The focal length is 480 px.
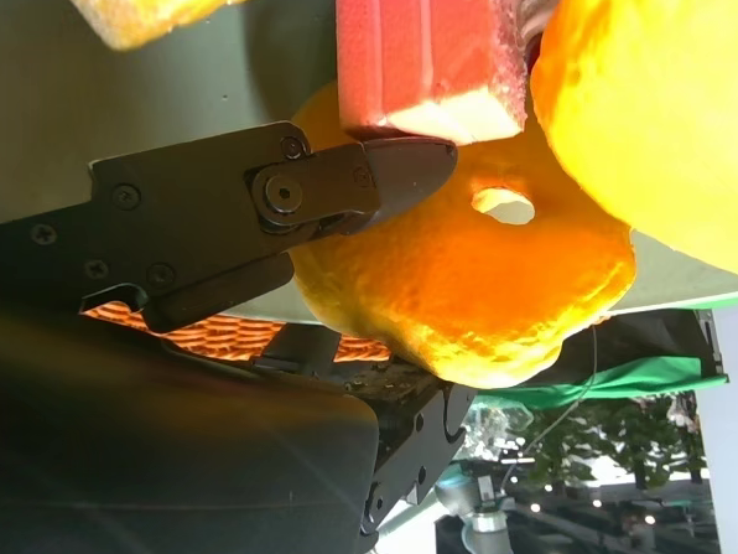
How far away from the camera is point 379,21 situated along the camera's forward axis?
99 mm

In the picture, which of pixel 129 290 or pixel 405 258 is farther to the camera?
pixel 405 258

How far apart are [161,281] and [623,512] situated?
5835 mm

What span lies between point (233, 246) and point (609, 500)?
5733mm

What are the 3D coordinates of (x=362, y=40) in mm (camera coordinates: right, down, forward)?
(-1, -50, 103)

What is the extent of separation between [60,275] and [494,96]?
0.076 m

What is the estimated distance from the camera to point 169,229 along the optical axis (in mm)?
72

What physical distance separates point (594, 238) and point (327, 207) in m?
0.078

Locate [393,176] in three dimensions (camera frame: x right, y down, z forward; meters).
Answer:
(0.005, -0.020, 0.097)

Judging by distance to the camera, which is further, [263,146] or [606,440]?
[606,440]

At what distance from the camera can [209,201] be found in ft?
0.248

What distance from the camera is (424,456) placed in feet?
0.359

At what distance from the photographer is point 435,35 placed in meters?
0.091

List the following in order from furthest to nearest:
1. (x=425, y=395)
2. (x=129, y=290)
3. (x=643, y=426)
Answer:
(x=643, y=426) → (x=425, y=395) → (x=129, y=290)

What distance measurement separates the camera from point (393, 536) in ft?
5.026

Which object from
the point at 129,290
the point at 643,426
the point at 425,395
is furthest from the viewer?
the point at 643,426

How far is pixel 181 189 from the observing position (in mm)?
73

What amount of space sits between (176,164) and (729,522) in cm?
286.9

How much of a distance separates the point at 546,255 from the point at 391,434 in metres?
0.062

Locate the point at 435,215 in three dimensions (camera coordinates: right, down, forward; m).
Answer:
(0.018, -0.016, 0.127)

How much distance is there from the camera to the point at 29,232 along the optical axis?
0.203 ft

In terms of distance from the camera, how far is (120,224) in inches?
2.67
